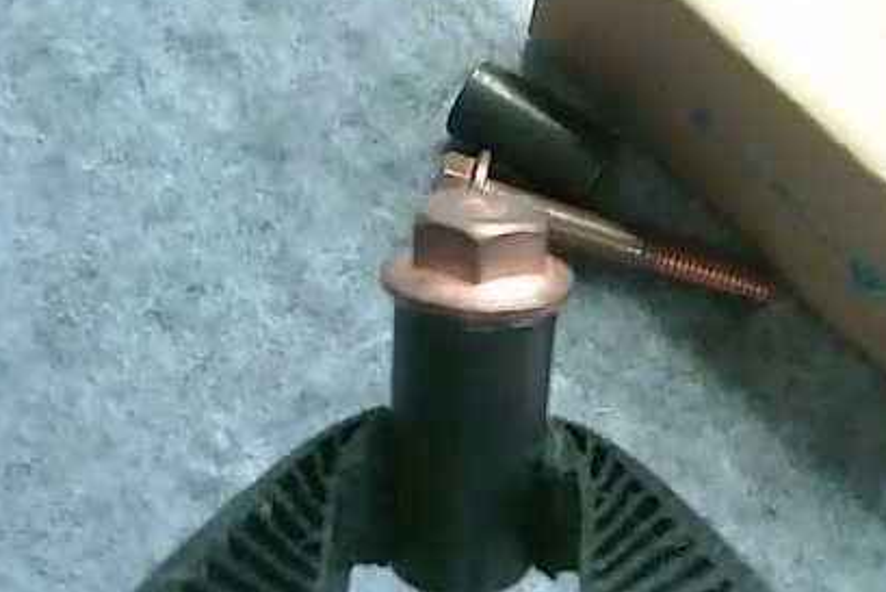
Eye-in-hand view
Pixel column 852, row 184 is five centimetres above the table.
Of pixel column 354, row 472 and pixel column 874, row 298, pixel column 354, row 472 is higher.
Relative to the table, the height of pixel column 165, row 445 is zero centimetres.
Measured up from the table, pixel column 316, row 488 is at nine centimetres.
